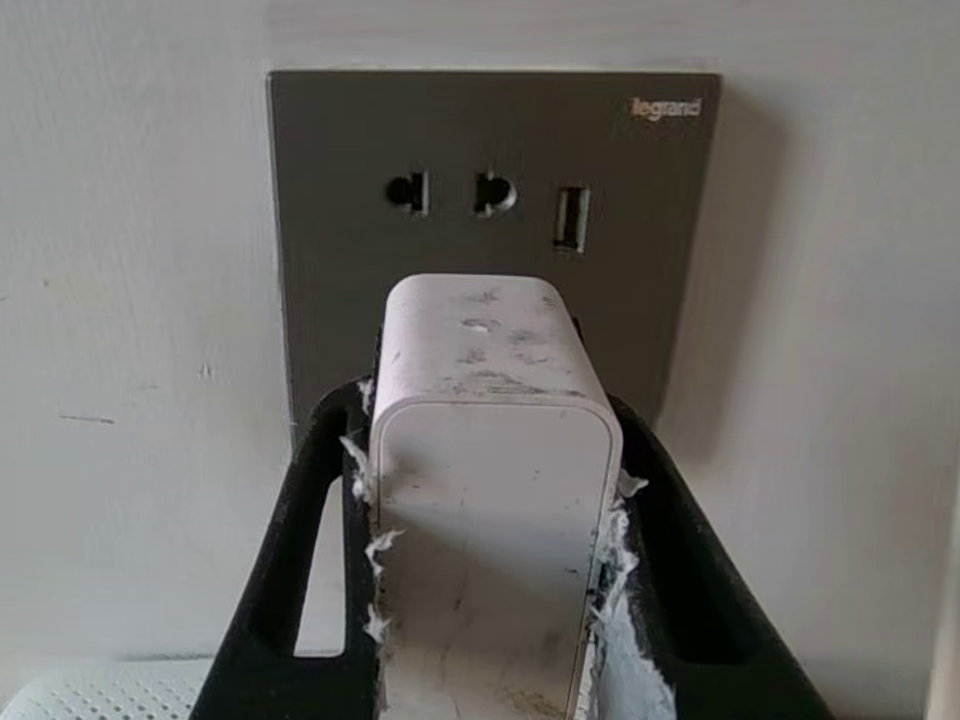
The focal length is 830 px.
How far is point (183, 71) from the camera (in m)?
0.160
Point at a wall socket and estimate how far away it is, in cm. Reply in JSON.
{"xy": [492, 232], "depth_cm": 16.9}
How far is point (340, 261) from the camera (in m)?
0.172
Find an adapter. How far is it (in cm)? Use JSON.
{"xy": [492, 512], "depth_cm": 9.9}
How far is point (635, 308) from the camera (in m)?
0.179
